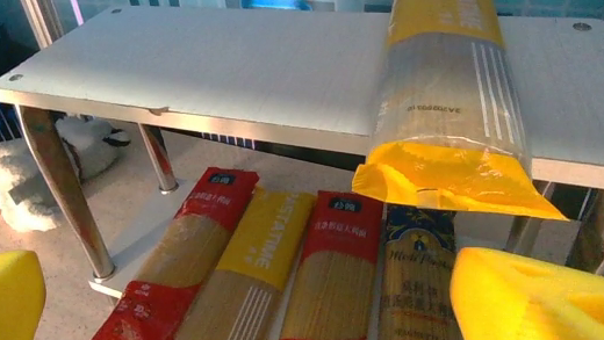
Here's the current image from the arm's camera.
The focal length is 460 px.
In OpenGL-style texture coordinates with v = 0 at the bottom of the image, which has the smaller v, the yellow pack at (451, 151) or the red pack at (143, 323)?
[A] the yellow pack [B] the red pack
B
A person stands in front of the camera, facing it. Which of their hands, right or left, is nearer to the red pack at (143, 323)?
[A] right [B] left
A
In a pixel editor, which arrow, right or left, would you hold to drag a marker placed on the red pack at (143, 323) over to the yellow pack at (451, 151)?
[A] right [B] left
A
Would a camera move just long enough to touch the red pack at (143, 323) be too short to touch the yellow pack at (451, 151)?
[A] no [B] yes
A
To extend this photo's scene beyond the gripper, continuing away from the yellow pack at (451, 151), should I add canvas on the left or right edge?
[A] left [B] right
A
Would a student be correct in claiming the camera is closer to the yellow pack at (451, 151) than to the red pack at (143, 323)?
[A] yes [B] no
A
